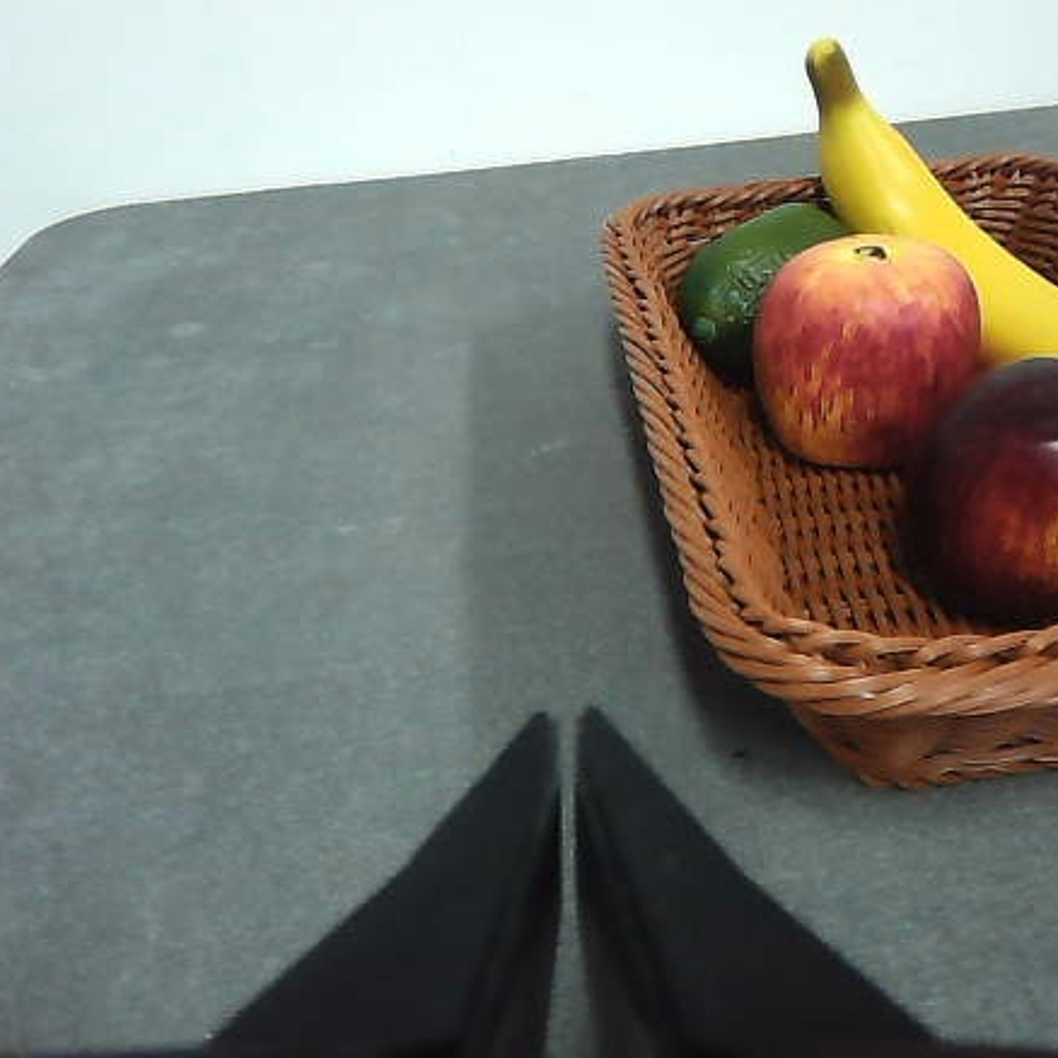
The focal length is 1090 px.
[request] Determine the physical width of the red-orange apple-like fruit seen at (870, 315).
[reply] 67 mm, roughly.
[request] Calculate the distance from the red-orange apple-like fruit seen at (870, 315) to the green fruit seen at (725, 283).
[reply] My estimate is 79 mm.
